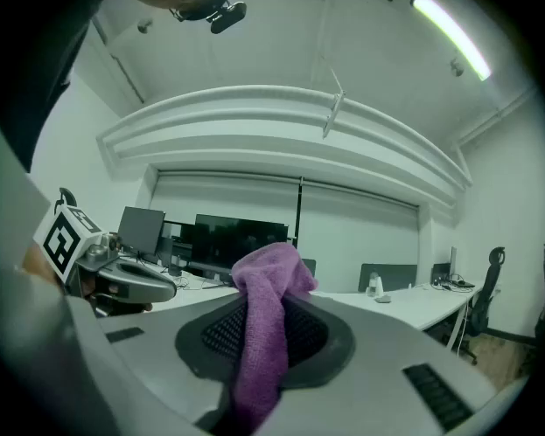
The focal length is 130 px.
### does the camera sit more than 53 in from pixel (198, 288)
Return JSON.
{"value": false}

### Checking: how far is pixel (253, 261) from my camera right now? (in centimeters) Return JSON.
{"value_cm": 11.5}

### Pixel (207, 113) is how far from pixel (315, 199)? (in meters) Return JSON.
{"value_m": 1.248}

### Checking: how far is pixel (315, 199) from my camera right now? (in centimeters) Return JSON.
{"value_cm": 130.0}

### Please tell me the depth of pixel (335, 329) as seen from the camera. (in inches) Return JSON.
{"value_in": 1.7}

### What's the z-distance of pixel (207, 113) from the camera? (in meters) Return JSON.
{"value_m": 0.852}

